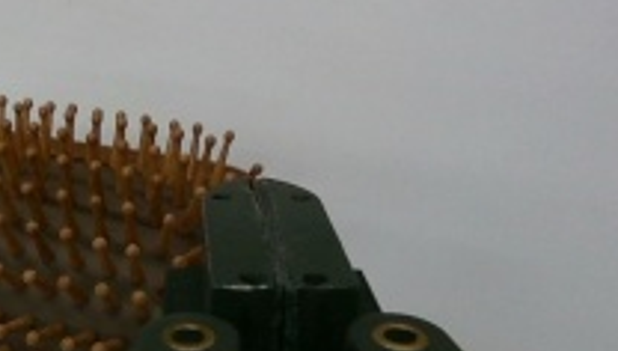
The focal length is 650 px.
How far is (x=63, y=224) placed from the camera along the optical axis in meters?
0.14

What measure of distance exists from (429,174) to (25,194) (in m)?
0.12

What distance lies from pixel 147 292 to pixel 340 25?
155mm

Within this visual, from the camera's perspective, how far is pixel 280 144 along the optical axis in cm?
21.4

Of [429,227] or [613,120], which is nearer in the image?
[429,227]

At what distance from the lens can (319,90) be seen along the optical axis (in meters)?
0.23

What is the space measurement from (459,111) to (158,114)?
0.10m

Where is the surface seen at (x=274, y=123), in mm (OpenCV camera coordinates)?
(-12, -17, 219)

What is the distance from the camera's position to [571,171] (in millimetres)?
215

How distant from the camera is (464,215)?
200mm

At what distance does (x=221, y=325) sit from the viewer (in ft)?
0.22

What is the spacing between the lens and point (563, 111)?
23.2cm

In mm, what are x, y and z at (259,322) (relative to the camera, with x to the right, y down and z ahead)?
(-6, 17, 74)

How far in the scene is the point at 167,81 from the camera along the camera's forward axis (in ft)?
0.75

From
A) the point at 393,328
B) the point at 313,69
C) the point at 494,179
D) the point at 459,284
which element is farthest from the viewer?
the point at 313,69

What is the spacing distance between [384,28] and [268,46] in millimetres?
46

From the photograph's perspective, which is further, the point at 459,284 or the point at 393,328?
the point at 459,284

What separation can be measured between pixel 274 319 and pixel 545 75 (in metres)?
0.20

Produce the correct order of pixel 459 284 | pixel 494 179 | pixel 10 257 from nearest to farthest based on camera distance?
pixel 10 257 → pixel 459 284 → pixel 494 179

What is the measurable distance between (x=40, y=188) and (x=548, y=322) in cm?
13.5

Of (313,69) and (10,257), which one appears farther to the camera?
(313,69)

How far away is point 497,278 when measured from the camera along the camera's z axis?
18.7 centimetres

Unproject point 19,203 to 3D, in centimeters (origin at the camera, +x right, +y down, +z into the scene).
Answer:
(-7.1, 0.7, 15.0)
